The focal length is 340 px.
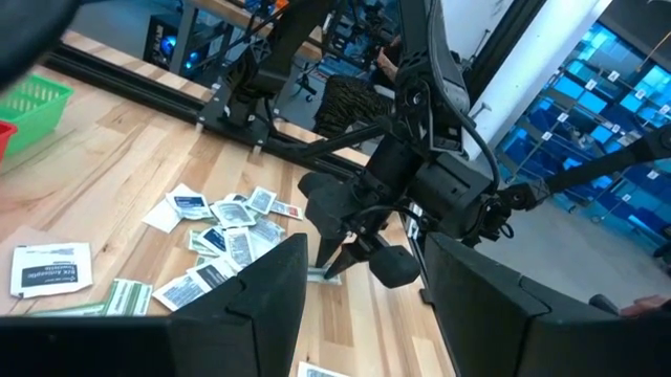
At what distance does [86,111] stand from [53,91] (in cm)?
7.7

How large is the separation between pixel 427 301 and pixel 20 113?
1.966ft

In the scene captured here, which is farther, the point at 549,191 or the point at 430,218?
the point at 549,191

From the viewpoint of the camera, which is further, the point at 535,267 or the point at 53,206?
the point at 535,267

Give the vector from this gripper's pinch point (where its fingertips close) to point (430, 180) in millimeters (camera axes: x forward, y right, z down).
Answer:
(229, 82, -30)

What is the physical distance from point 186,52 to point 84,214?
5.418 ft

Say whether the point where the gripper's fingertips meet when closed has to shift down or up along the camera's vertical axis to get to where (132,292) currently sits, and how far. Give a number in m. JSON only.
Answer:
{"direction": "down", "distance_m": 0.076}

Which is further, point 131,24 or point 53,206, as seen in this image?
point 131,24

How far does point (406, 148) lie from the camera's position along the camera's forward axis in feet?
1.160

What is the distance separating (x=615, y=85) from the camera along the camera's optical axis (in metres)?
3.844

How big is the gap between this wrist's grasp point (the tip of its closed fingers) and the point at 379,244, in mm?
300

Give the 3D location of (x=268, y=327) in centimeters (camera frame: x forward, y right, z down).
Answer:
(6.6, -1.3, 2.6)

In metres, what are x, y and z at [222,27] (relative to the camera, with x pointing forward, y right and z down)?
(2.625, -0.894, -1.277)

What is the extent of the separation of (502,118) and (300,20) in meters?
4.015

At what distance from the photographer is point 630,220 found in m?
4.455

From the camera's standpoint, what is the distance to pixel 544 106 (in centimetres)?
399.8

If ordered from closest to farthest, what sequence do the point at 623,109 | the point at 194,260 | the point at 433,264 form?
the point at 433,264 < the point at 194,260 < the point at 623,109

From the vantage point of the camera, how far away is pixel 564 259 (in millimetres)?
3249

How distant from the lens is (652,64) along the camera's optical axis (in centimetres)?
378.1

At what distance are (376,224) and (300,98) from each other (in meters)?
3.033

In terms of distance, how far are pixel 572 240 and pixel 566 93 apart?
1705mm

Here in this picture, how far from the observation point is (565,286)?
2790 mm

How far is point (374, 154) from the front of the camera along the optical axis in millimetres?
382

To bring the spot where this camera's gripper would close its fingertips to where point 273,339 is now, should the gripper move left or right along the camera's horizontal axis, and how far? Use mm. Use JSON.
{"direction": "left", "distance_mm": 23}

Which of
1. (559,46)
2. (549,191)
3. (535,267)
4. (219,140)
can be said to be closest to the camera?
(219,140)

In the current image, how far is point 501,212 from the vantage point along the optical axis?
75.7 centimetres

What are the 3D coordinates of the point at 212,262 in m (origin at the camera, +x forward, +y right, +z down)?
(0.381, -0.141, 0.080)
